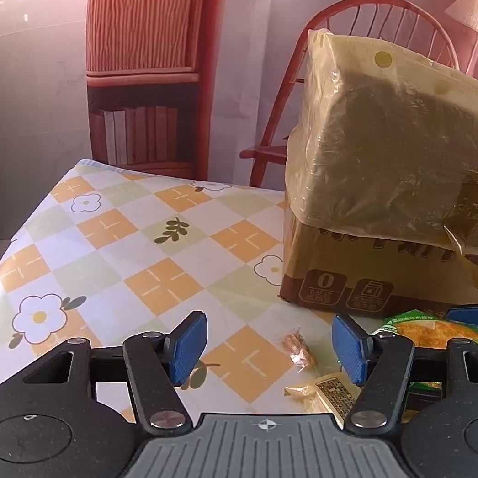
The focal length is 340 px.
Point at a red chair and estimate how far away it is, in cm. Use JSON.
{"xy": [365, 20], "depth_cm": 48.9}
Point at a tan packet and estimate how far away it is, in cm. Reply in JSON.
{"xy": [331, 395], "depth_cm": 21.4}
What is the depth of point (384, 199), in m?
0.229
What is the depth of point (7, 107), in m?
0.668
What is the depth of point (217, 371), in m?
0.250
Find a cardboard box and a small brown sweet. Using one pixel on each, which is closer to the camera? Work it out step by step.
Cardboard box: at (411, 185), depth ≈ 21.9 cm
Small brown sweet: at (299, 347), depth ≈ 26.1 cm
Depths: 21.9 < 26.1
Closer: cardboard box
